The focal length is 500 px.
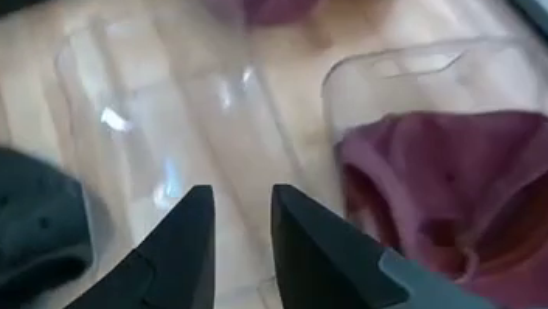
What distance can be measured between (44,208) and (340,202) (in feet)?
0.897

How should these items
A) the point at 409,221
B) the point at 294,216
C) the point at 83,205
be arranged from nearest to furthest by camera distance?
the point at 294,216, the point at 409,221, the point at 83,205

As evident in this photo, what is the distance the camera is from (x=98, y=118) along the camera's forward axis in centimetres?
51.1

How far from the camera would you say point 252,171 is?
493 millimetres

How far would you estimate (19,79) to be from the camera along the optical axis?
529 millimetres

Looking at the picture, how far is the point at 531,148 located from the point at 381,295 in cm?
37.3

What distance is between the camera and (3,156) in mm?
462

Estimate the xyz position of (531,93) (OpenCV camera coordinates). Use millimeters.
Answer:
(250, -61, 531)

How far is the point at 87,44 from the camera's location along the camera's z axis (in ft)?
1.792

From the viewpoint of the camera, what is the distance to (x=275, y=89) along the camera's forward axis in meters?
0.528

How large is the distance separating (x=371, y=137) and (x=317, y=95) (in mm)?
95

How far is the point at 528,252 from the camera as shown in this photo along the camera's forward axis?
398mm

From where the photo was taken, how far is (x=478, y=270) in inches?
15.81

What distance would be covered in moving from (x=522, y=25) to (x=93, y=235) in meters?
0.487

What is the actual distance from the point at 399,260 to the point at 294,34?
19.68 inches

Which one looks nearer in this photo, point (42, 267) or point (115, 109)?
point (42, 267)

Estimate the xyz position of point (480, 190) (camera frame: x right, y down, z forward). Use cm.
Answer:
(15.8, 2.7, 42.0)

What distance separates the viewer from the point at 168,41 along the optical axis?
54.9 cm

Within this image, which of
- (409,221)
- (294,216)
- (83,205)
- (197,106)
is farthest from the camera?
(197,106)

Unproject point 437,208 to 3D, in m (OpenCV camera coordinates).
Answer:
(0.131, 0.044, 0.437)

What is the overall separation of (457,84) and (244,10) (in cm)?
23.0

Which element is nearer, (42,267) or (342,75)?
(42,267)

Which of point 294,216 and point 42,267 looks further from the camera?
point 42,267
